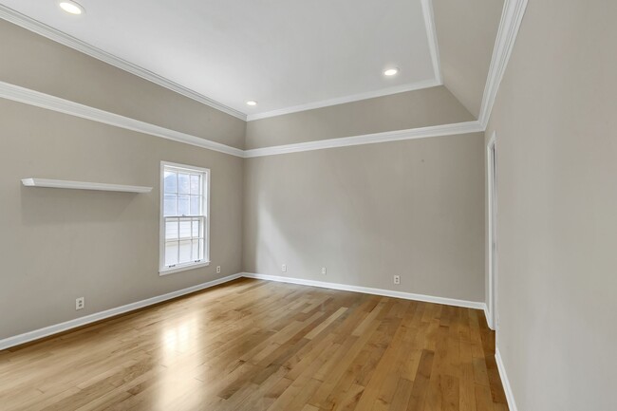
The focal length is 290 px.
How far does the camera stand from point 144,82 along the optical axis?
3.92 metres

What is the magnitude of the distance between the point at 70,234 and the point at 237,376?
2601 mm

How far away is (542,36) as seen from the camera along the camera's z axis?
4.25 ft

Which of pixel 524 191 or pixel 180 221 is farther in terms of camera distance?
pixel 180 221

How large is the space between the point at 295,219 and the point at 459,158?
291 cm

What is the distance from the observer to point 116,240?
379 centimetres

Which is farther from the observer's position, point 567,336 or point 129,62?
point 129,62

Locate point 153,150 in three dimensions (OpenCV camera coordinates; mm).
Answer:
(-2291, -813, 4227)

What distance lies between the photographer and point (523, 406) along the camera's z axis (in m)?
1.67

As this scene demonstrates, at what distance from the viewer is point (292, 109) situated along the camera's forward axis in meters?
5.13

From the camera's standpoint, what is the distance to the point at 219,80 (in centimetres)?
411

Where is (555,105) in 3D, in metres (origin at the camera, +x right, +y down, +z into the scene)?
(1.00, -0.40, 1.15)

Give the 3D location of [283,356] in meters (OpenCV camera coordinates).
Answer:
(-0.24, 1.45, 2.75)

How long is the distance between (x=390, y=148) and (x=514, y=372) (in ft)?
11.1

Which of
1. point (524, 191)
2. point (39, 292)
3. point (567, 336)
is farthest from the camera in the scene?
point (39, 292)

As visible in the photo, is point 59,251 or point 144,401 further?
point 59,251

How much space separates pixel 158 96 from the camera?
4.11 meters

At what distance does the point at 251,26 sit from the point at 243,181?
137 inches

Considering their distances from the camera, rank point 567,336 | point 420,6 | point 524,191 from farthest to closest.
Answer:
point 420,6
point 524,191
point 567,336

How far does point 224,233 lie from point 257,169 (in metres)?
1.45

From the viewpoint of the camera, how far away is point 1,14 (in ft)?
8.71

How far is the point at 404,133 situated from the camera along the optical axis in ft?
14.7

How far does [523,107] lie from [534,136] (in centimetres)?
32
